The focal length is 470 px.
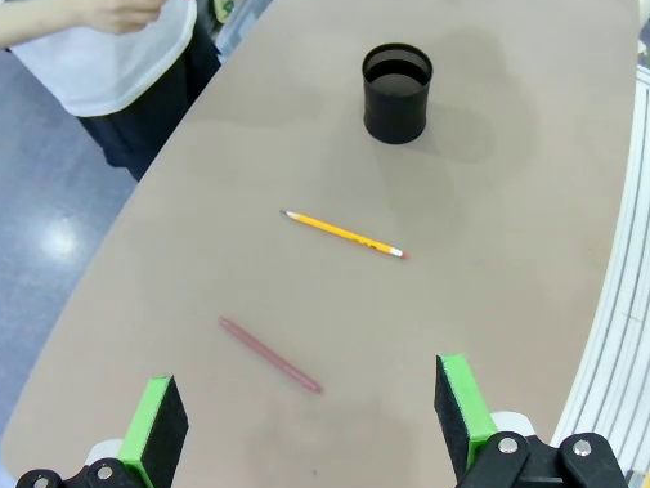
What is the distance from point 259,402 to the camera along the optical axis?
489 millimetres

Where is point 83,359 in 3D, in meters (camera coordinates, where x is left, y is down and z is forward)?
(0.305, 0.147, 0.524)

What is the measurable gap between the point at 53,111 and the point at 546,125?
7.205 ft

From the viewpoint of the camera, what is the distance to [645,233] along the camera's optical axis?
25.30 inches

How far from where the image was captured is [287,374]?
498 millimetres

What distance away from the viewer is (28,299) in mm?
1613

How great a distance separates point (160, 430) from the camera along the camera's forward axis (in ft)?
0.380

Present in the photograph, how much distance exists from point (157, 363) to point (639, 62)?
146.8cm

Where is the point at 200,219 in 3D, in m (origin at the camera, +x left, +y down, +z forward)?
(0.158, -0.031, 0.577)

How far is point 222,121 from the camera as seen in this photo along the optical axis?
629 mm

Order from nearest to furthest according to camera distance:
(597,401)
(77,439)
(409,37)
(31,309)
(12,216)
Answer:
(77,439), (597,401), (409,37), (31,309), (12,216)

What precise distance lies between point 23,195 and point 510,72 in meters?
2.016

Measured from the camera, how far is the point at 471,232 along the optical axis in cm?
53.6

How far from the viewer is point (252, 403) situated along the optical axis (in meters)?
0.490

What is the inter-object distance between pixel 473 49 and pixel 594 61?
0.203 m

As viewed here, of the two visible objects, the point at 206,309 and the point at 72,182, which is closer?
the point at 206,309

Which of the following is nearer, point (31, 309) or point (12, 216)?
point (31, 309)

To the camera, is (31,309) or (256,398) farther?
(31,309)

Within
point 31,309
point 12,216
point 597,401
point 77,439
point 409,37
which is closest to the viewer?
point 77,439

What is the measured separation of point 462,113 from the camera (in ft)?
1.953

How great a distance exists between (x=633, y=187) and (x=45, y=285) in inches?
75.24

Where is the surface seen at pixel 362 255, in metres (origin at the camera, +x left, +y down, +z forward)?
(-0.043, 0.013, 0.539)

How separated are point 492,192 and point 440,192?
6.6 cm
